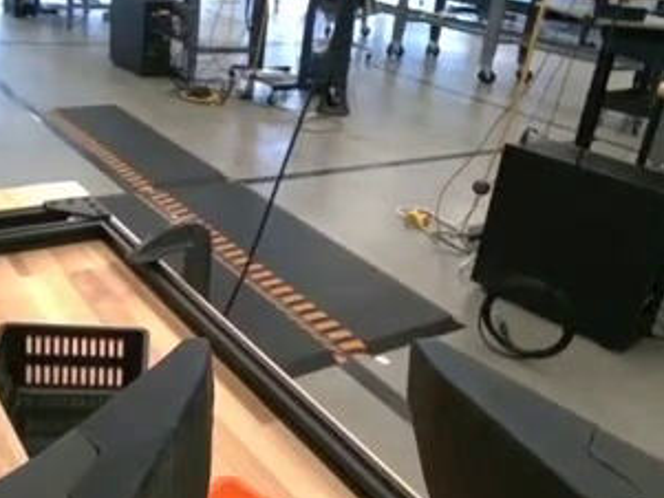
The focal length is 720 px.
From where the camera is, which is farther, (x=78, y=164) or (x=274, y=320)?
(x=78, y=164)

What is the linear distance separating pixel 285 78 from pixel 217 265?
8.796 feet

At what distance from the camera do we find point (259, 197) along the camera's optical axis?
128.29 inches

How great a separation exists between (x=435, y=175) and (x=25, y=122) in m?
2.25

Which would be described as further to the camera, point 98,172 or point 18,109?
point 18,109

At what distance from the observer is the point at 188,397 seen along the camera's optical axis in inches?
3.22

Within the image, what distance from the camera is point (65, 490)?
0.194 ft

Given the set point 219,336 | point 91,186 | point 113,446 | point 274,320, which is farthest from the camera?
point 91,186

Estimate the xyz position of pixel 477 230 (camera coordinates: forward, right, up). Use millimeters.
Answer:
(3217, 623, 83)

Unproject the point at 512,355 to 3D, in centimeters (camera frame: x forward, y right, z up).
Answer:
(235.1, 56.5, -33.9)

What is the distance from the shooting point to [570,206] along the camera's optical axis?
241.9 cm

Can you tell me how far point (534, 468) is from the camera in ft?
0.24

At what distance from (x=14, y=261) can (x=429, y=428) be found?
2.312ft

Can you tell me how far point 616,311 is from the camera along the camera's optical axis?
2.43 metres

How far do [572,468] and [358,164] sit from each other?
12.734 feet

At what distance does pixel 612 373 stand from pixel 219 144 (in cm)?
233.7

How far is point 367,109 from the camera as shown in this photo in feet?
16.65

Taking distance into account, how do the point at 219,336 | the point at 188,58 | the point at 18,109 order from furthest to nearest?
the point at 188,58
the point at 18,109
the point at 219,336

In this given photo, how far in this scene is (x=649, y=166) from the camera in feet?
9.16

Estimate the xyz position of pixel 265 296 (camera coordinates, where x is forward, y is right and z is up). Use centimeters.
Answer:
(245.0, -23.4, -16.2)

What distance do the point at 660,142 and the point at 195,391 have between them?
2.98 meters

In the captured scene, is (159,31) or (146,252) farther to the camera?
(159,31)

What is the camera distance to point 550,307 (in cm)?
253.3
